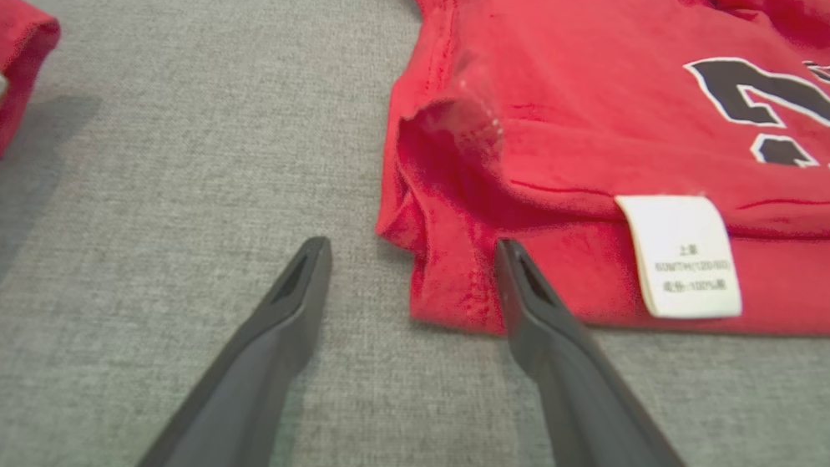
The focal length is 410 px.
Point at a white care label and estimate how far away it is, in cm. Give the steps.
Location: (688, 277)
Endpoints: (665, 195), (699, 317)
Span in the image = sqrt((699 - 665)^2 + (317 - 195)^2) = 127 px
Physical span: about 3.1 cm
Distance from the camera = focal length * physical span / span in the image = 410 * 3.1 / 127 = 10.0 cm
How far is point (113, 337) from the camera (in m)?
0.091
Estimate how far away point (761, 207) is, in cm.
11.2
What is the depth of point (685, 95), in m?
0.168
